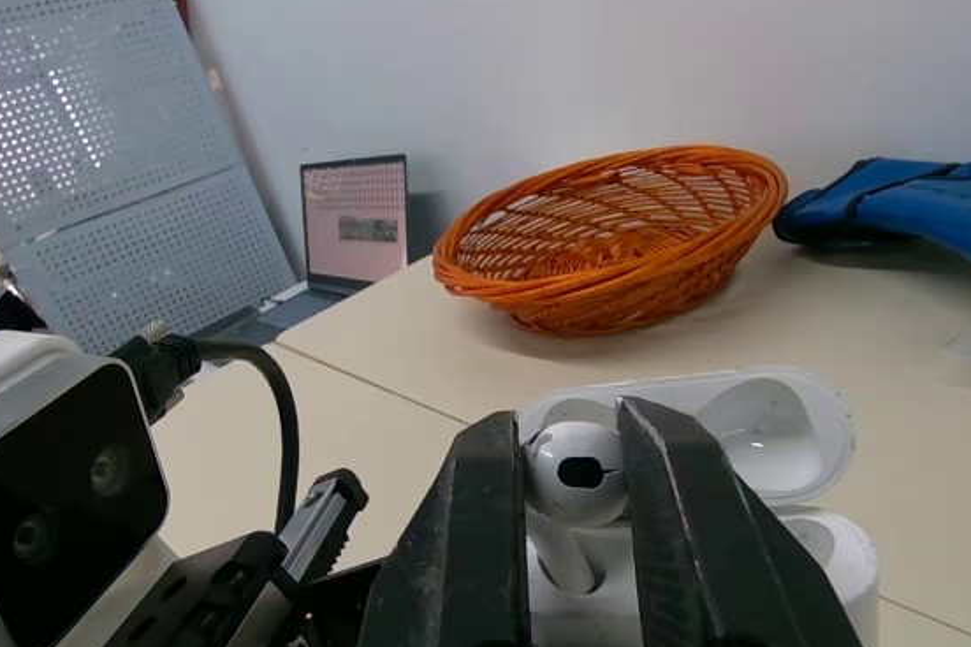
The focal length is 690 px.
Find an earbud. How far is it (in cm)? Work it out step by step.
Location: (574, 459)
Edges: (571, 421), (581, 526)
Apparent size = sqrt((581 - 571)^2 + (526 - 421)^2) = 105 px
Physical size: about 1.4 cm
Distance = focal length * physical size / apparent size = 690 * 1.4 / 105 = 9.2 cm
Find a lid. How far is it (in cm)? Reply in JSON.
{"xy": [781, 424], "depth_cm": 10.6}
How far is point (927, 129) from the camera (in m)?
0.533
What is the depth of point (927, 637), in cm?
25.7
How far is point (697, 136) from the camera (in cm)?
67.0
